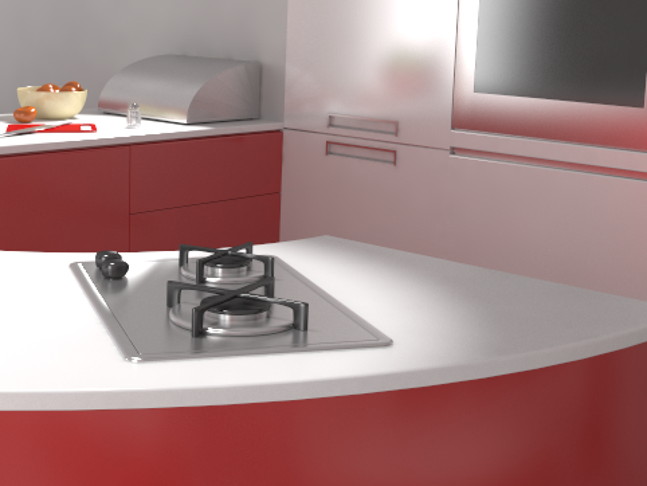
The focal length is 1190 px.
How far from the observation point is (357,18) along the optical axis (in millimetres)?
3326

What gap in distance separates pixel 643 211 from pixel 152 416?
6.39 ft

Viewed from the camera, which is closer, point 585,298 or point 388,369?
point 388,369

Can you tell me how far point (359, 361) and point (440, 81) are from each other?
201 centimetres

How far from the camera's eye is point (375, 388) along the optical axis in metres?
1.23

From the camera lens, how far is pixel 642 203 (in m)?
2.85

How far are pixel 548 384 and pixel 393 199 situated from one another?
2.00 meters

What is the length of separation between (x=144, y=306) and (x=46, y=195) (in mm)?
1599

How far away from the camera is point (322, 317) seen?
4.62 feet

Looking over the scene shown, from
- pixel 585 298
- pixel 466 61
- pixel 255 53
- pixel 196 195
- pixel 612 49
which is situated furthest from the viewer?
pixel 255 53

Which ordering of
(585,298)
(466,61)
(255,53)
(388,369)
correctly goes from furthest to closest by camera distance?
(255,53), (466,61), (585,298), (388,369)

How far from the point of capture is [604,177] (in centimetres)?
291

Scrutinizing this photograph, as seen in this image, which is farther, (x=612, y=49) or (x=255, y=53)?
(x=255, y=53)

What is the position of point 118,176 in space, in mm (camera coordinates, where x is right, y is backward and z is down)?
(-538, -3103, -174)

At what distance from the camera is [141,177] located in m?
3.16

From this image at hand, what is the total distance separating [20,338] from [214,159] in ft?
6.89

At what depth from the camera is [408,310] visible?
58.0 inches

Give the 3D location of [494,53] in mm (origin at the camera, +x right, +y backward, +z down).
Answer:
(438, -3059, -488)

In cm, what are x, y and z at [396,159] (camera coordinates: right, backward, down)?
(20, -330, -23)

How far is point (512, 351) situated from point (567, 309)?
22 centimetres

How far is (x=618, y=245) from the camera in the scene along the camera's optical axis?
291 cm

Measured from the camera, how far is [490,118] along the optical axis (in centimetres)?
309
